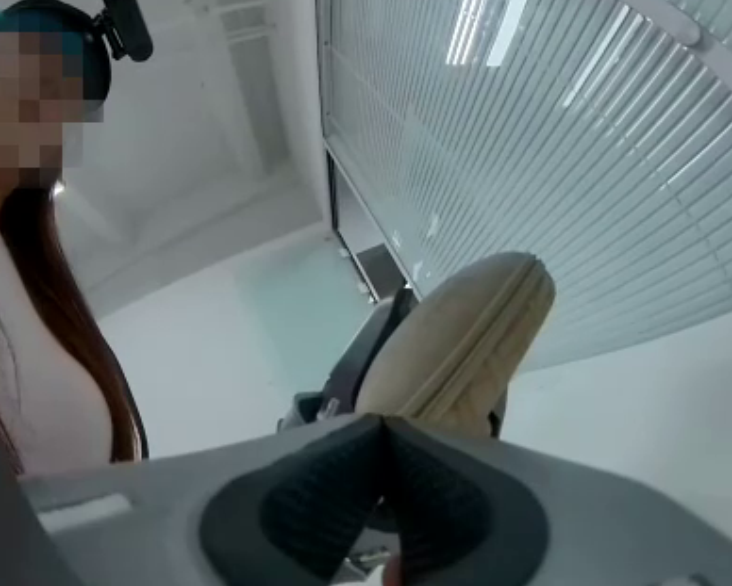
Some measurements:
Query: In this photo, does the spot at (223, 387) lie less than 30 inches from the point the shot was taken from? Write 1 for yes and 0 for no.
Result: 0
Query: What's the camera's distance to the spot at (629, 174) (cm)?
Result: Approx. 27.9 centimeters
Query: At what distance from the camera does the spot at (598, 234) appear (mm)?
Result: Approx. 365 millimeters
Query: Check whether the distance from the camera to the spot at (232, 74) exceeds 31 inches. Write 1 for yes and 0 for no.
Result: 1
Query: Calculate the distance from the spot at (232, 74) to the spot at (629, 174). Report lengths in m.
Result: Approx. 2.295 meters
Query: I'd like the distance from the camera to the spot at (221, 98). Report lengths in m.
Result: Approx. 1.721 meters
